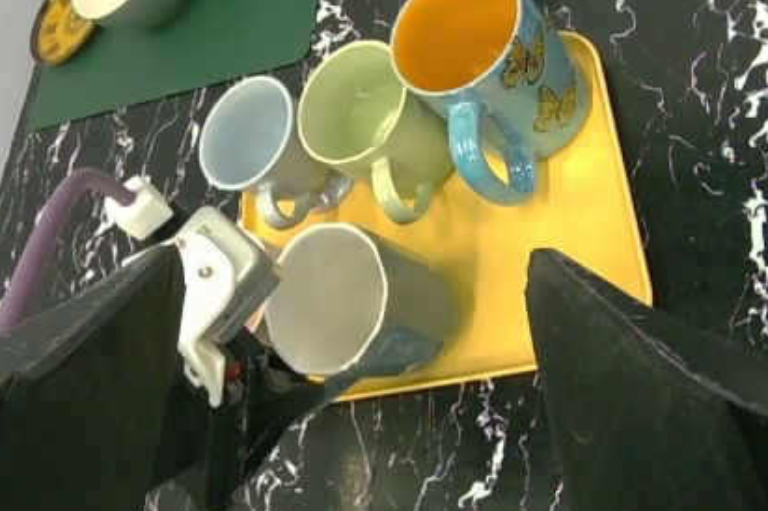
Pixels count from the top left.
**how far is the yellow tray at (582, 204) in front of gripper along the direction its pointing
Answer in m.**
~0.193 m

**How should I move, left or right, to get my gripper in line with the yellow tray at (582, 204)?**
Right

